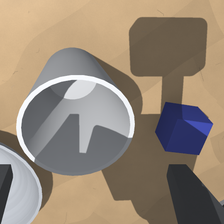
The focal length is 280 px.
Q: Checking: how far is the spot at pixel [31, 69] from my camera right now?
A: 256 mm.
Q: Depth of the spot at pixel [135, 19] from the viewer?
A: 249 mm.
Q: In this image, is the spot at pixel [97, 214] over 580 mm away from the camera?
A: No.
